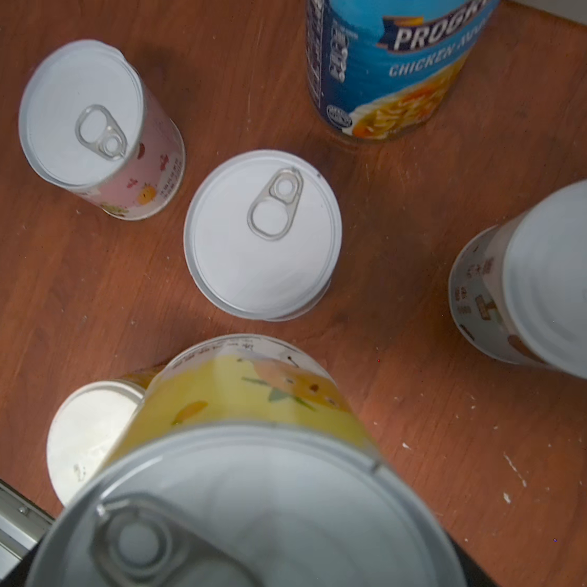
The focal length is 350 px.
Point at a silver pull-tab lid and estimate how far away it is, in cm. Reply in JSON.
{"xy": [106, 145], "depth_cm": 18.9}
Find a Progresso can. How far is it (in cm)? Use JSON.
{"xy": [386, 51], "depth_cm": 14.2}
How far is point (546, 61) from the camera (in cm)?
19.9
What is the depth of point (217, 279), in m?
0.17
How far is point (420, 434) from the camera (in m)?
0.21
